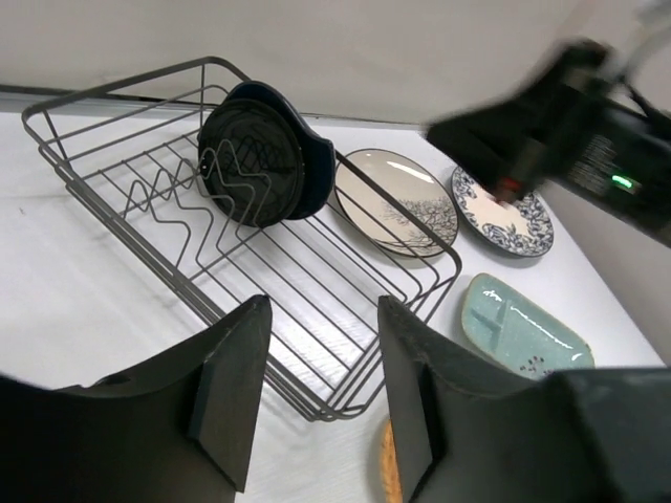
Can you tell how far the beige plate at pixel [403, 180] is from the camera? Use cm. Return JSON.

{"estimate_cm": 69.4}

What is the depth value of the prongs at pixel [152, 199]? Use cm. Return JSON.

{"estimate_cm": 48.7}

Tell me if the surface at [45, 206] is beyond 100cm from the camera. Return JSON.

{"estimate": false}

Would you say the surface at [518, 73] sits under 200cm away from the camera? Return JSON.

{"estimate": true}

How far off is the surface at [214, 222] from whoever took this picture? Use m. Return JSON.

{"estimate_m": 0.501}

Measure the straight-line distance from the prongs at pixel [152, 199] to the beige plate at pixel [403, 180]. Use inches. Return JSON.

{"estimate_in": 15.5}

